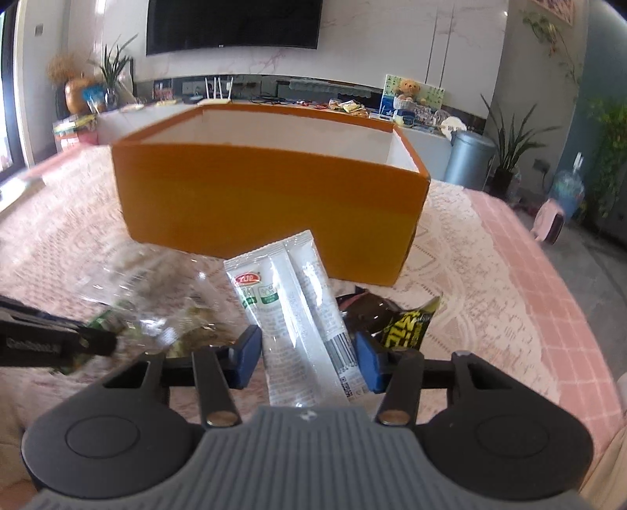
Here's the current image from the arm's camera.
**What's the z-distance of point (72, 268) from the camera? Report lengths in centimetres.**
24.1 centimetres

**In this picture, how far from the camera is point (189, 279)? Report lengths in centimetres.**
25.2 centimetres

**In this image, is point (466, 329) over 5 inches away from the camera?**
yep

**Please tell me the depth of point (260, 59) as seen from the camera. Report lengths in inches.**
59.5 inches

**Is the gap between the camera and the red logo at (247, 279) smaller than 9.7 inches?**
yep

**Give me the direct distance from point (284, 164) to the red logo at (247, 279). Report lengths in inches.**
3.9 inches

